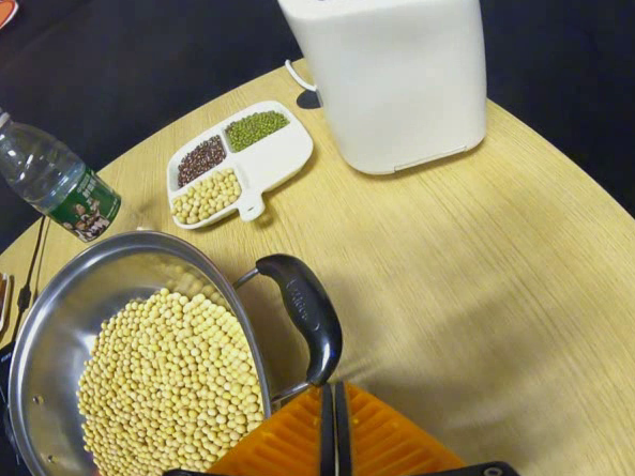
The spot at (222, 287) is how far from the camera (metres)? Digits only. 0.171
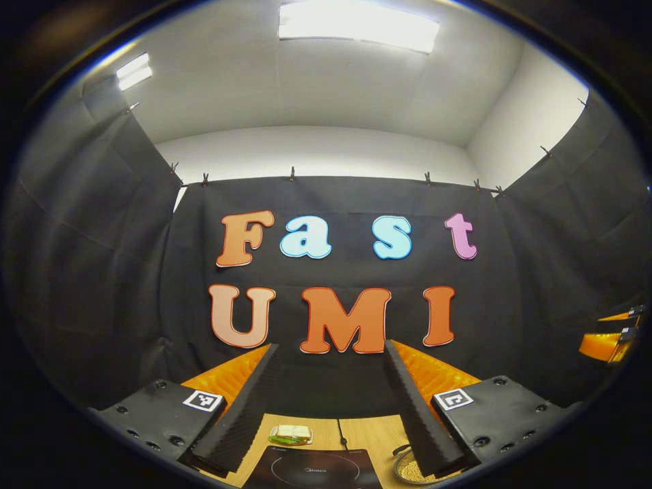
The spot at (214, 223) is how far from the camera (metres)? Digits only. 1.015
